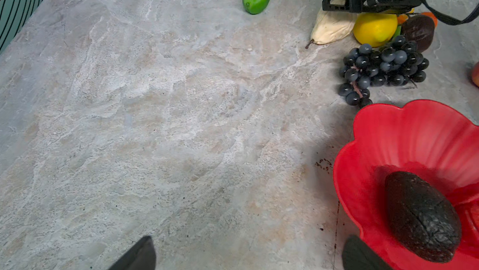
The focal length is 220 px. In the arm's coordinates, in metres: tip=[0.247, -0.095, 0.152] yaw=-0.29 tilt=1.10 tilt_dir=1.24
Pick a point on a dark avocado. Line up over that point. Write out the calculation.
Dark avocado: pixel (424, 223)
Spot straight below the gripper: (236, 266)
Gap right in the image ≈ 0.169 m
Gap up in the image ≈ 0.028 m
Image right, in the arm's axes = (cos(yaw), sin(yaw)) = (cos(-0.29), sin(-0.29)) = (0.958, -0.286)
Image up, in the arm's axes = (-sin(yaw), cos(yaw)) = (0.286, 0.958)
Move = gap right × image right + gap up × image up = 0.169 × (0.958, -0.286) + 0.028 × (0.286, 0.958) = (0.170, -0.022) m
Target = tip + move = (0.247, -0.095) + (0.170, -0.022) = (0.417, -0.117) m
Distance to move = √(0.170² + (-0.022)²) = 0.171 m
Lined up before moving (within 0.02 m)? 0.171 ≥ 0.02, so no
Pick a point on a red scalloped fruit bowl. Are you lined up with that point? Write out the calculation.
Red scalloped fruit bowl: pixel (420, 138)
Spot straight below the gripper: (236, 266)
Gap right in the image ≈ 0.234 m
Gap up in the image ≈ 0.131 m
Image right, in the arm's axes = (cos(yaw), sin(yaw)) = (cos(-0.29), sin(-0.29)) = (0.958, -0.286)
Image up, in the arm's axes = (-sin(yaw), cos(yaw)) = (0.286, 0.958)
Move = gap right × image right + gap up × image up = 0.234 × (0.958, -0.286) + 0.131 × (0.286, 0.958) = (0.262, 0.059) m
Target = tip + move = (0.247, -0.095) + (0.262, 0.059) = (0.509, -0.036) m
Distance to move = √(0.262² + 0.059²) = 0.269 m
Lined up (within 0.02 m)? 0.269 ≥ 0.02, so no
